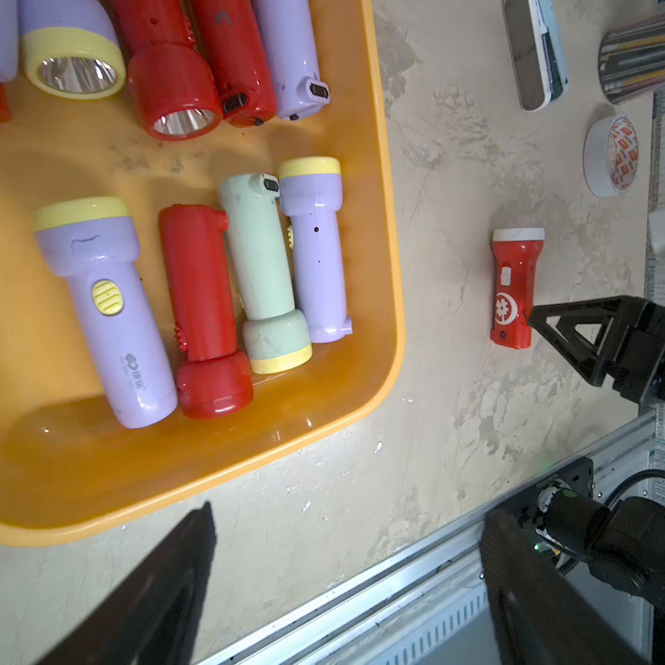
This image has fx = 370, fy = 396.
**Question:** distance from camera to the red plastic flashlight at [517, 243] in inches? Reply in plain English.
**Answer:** 14.6 in or so.

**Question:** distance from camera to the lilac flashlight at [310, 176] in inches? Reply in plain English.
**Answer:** 9.5 in or so.

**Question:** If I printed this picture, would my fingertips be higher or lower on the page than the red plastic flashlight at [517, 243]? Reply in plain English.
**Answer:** The fingertips are lower in the picture.

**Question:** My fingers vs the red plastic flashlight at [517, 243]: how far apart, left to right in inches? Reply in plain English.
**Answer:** 6.5 in to the right, roughly.

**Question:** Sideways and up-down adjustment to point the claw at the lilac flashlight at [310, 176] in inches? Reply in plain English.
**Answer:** Move 1.1 in to the left and 2.3 in up to align with the lilac flashlight at [310, 176].

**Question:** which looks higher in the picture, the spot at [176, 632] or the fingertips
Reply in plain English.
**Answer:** The fingertips are higher in the picture.

